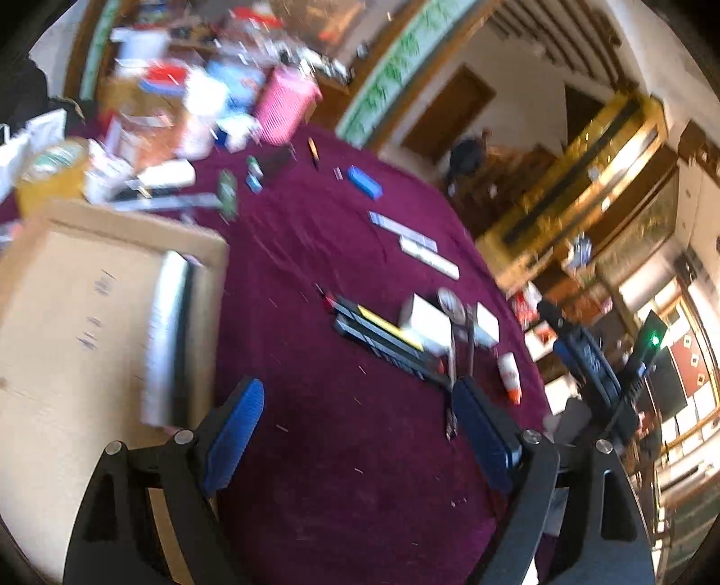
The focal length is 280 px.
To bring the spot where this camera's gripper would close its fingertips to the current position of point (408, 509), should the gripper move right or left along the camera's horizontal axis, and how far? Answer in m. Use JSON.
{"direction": "right", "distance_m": 0.042}

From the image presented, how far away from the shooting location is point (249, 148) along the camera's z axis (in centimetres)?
38.2

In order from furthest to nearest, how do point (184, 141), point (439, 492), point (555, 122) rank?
point (555, 122)
point (184, 141)
point (439, 492)

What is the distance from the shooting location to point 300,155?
1.495ft

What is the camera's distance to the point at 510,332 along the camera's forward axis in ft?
1.513

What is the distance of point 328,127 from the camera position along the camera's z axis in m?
1.070

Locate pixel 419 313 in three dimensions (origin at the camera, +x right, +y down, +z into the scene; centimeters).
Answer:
(6.8, 1.1, 30.1)

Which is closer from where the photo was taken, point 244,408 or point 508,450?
point 508,450

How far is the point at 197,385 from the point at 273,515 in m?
0.099

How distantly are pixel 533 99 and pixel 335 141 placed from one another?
5278 millimetres

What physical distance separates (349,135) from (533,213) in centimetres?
159.3

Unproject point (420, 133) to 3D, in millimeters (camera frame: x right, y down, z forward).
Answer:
(1095, -2982, 4139)

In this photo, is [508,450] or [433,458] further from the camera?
[433,458]

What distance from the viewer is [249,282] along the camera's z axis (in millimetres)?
240

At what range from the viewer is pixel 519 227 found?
195.9 centimetres

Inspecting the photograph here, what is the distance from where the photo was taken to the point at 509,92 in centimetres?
328.1

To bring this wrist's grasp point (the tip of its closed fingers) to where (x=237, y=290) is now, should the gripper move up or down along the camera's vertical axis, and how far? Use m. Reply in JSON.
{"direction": "up", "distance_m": 0.046}

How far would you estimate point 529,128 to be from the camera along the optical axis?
3.618 m

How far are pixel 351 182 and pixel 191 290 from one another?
39.0 cm

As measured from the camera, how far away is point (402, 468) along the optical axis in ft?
0.675

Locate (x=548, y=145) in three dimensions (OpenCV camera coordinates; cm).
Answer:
(359.0, -297.2, 366.4)

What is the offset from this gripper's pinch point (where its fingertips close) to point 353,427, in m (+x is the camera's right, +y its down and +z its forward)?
(-0.004, 0.066, 0.079)

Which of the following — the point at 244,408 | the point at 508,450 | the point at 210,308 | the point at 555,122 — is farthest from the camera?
the point at 555,122

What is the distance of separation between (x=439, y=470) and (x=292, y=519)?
14.5 cm

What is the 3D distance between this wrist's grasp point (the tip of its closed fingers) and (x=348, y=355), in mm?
122

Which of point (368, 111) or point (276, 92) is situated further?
point (368, 111)

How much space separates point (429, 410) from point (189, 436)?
0.239m
